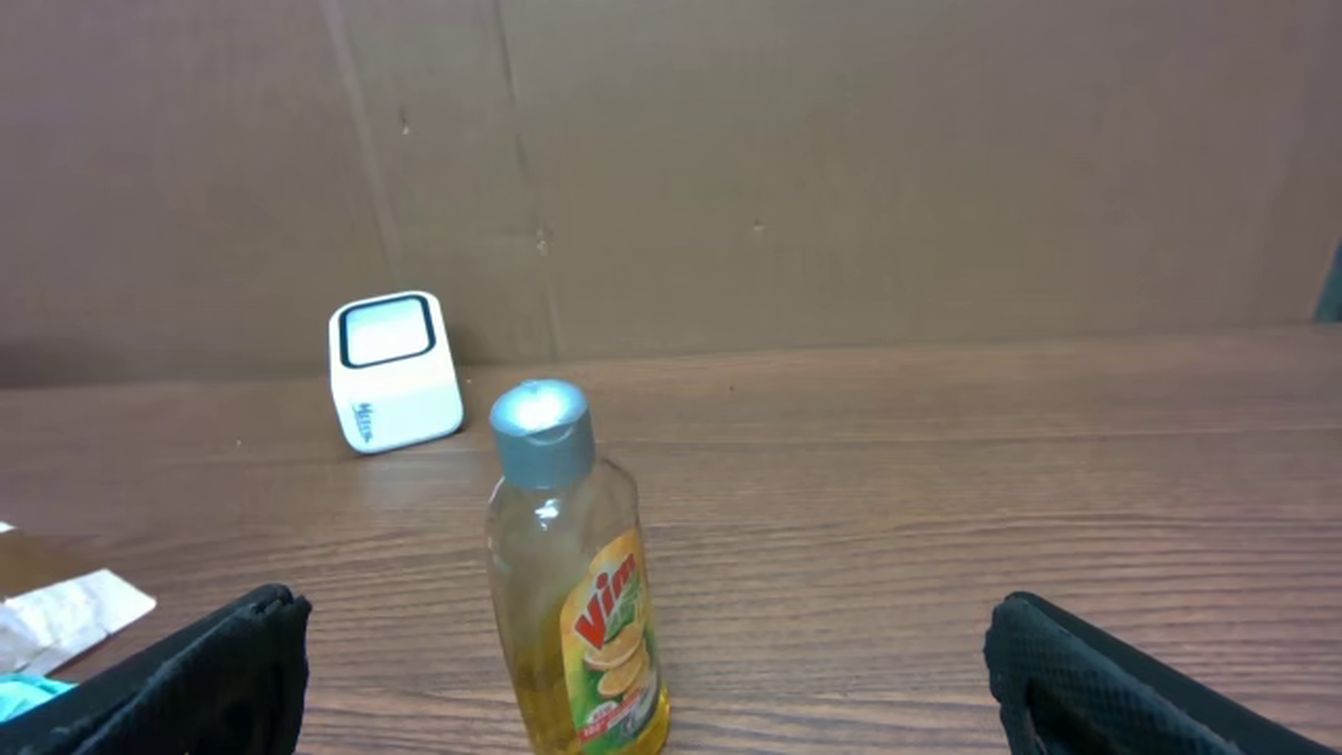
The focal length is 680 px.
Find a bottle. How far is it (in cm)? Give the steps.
Location: (567, 544)
Endpoints: (490, 582), (642, 560)
Apparent span = √((642 − 490)² + (582 − 560)²) = 154 px
Actual span ≈ 5.3 cm
Distance from the camera = focal length × actual span ÷ apparent span = 680 × 5.3 ÷ 154 = 23.4 cm
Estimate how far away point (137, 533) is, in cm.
45.8
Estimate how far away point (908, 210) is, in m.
0.564
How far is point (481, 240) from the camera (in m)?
0.615
